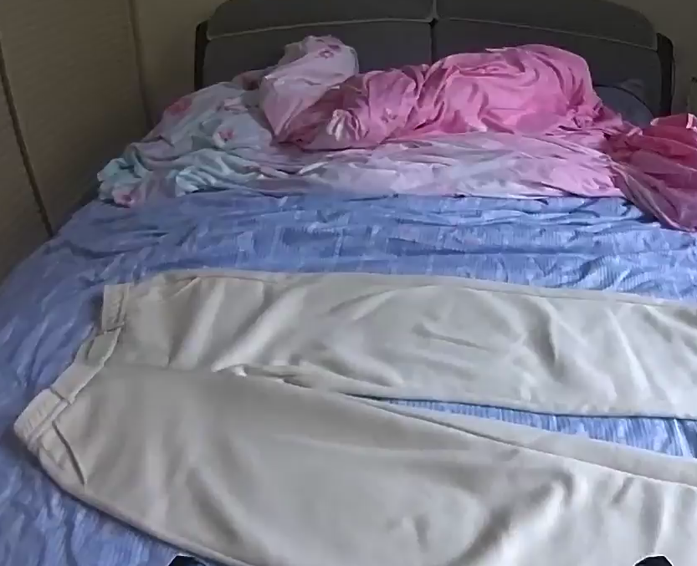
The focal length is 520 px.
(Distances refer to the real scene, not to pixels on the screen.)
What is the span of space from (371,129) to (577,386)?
2.185 feet

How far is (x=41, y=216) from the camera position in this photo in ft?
5.608

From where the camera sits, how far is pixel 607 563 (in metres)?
0.390

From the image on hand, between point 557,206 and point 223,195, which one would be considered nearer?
point 557,206

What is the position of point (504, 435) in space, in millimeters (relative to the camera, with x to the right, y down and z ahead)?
(167, 161, 512)

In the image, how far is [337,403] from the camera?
0.556 m

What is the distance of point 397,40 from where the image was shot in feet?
6.004

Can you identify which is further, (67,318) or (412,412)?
(67,318)

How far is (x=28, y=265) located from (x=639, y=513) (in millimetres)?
1179

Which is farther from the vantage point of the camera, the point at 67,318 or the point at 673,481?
the point at 67,318

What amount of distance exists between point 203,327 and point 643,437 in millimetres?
581

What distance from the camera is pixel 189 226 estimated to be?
93.6 centimetres

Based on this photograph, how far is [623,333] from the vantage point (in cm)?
63.9

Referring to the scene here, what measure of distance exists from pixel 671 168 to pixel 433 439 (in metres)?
0.757

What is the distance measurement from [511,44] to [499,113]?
0.921 meters

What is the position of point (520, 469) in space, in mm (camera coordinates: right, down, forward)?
(176, 188, 478)

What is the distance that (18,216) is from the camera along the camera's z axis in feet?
5.213

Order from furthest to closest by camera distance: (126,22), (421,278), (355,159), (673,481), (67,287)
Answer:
(126,22)
(355,159)
(67,287)
(421,278)
(673,481)

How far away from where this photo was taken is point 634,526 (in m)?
0.414

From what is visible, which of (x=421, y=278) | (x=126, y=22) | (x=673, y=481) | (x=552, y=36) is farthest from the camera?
(x=126, y=22)

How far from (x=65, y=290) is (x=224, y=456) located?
515 millimetres

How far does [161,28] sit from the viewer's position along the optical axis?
7.094 feet

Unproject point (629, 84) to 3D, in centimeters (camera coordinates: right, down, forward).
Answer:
(100.9, -82.3, 165.6)
